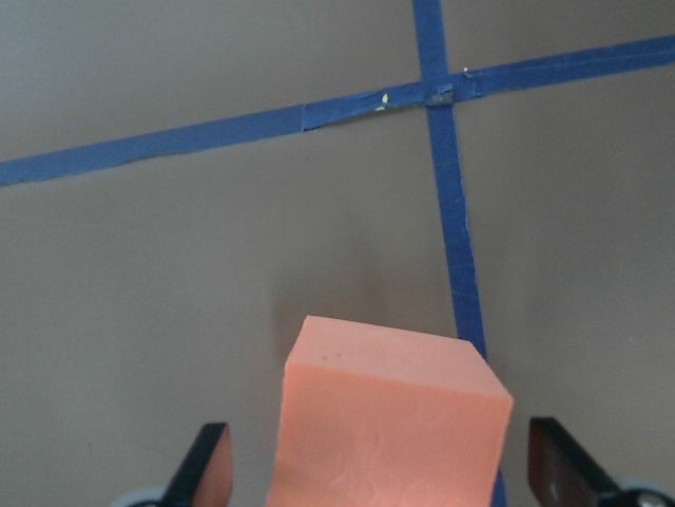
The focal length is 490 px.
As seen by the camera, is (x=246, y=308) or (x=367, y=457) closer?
(x=367, y=457)

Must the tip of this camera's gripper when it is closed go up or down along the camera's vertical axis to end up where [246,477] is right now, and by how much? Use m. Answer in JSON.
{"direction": "down", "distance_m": 0.032}

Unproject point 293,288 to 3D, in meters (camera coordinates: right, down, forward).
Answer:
(-0.017, 0.013, 0.188)

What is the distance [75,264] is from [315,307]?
9.6 centimetres

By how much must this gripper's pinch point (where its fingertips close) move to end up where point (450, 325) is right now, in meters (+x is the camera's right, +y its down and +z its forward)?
(0.030, -0.031, 0.026)

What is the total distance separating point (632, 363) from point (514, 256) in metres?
0.061

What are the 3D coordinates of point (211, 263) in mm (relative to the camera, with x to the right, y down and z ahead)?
(-49, 3, 189)

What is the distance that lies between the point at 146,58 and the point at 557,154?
0.156 m

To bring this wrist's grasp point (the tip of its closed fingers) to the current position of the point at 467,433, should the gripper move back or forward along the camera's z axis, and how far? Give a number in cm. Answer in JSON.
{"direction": "back", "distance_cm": 3.3}

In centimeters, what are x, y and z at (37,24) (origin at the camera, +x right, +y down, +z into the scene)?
(-11.4, -8.7, 18.4)

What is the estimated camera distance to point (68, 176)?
189 mm

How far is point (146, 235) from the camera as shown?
0.189 metres

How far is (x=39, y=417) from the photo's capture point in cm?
19.8

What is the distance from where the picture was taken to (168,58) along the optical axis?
182mm

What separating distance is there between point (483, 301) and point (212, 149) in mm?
117

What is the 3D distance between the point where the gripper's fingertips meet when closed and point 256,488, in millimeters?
68

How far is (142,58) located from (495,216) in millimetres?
144

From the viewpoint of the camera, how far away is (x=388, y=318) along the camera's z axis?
187 millimetres

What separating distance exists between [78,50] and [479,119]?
15.2 cm

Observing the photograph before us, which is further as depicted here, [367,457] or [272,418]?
[272,418]

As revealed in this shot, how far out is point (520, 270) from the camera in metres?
0.183

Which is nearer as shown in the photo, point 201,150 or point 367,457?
point 367,457

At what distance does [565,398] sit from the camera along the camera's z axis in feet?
0.611

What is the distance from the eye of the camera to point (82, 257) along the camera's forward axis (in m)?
0.191

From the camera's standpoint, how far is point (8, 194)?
0.625 ft
